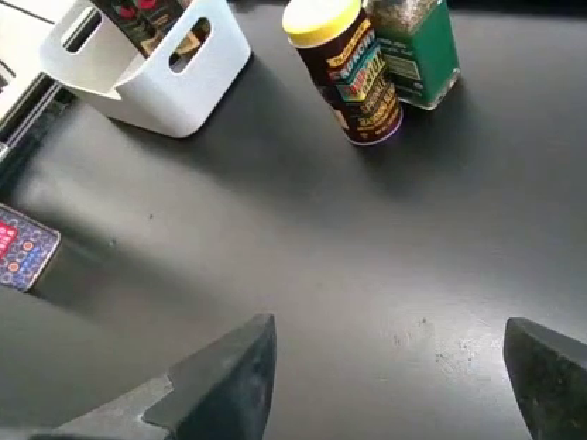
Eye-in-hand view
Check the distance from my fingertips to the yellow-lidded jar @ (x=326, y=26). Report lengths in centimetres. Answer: 23.5 cm
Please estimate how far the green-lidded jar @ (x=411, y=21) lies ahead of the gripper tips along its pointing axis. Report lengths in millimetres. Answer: 237 mm
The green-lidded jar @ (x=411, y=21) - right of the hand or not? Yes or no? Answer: yes
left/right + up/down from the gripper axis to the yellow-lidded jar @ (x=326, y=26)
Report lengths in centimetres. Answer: 2.6 cm left / 9.0 cm up
